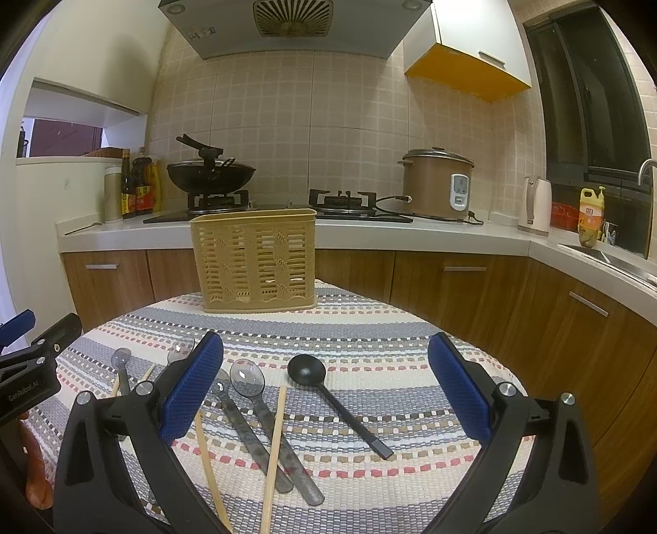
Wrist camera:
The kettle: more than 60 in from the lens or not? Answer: No.
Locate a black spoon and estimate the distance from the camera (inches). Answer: column 337, row 407, 7.8 in
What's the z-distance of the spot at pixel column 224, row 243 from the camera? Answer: 12.9 in.
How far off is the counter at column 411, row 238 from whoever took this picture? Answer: 20.7 in.
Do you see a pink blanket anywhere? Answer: No.
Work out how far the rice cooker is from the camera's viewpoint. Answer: 29.2 in.
